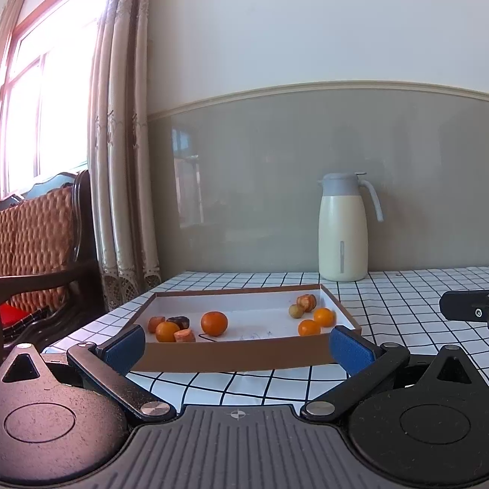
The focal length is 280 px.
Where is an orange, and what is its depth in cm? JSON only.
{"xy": [214, 322], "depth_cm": 42.7}
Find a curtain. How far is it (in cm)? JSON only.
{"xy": [122, 157], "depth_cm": 78.2}
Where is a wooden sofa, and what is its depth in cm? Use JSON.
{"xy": [17, 256], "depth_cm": 96.7}
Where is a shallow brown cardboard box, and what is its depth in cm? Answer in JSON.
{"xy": [238, 355], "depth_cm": 33.3}
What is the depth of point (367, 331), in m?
0.407
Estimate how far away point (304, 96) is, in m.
0.715
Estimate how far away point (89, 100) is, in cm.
77.2
